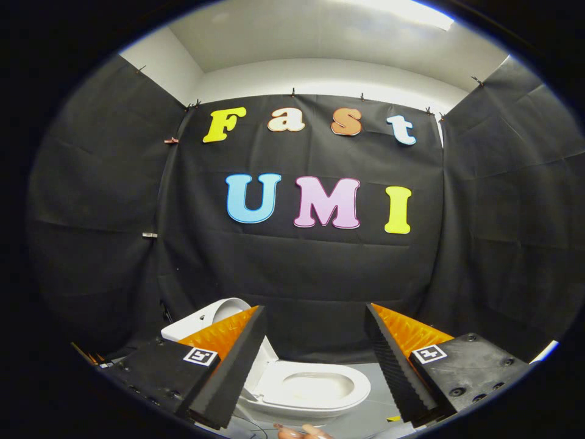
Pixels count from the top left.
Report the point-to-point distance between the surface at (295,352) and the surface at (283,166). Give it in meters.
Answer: Best guess: 1.311 m.
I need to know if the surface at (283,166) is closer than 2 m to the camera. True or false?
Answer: True.
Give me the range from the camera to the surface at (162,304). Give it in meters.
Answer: Maybe 1.038 m.
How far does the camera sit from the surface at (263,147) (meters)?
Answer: Its depth is about 1.196 m.
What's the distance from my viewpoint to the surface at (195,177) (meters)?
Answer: About 1.156 m from the camera.
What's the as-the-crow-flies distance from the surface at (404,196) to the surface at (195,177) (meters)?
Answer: Roughly 1.306 m.
